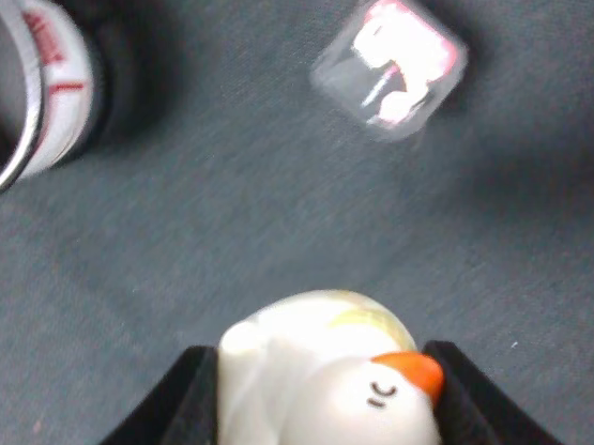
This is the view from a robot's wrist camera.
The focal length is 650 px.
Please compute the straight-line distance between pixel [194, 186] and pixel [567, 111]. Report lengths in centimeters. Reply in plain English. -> The estimated distance from pixel [567, 111] to pixel [194, 186] is 18.2 cm.
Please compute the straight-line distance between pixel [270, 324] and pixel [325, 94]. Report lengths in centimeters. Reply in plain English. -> The estimated distance from pixel [325, 94] to pixel [270, 324] is 21.1 cm.
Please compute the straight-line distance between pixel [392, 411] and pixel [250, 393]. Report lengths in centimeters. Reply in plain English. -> The estimated distance from pixel [250, 393] to pixel [392, 411] is 2.5 cm.
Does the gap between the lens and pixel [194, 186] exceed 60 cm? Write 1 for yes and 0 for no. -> 0
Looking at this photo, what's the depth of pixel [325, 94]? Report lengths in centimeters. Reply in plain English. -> The distance from the camera to pixel [325, 94] is 31.0 cm.
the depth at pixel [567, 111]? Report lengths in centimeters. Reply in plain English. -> From the lens, pixel [567, 111] is about 31.3 cm away.
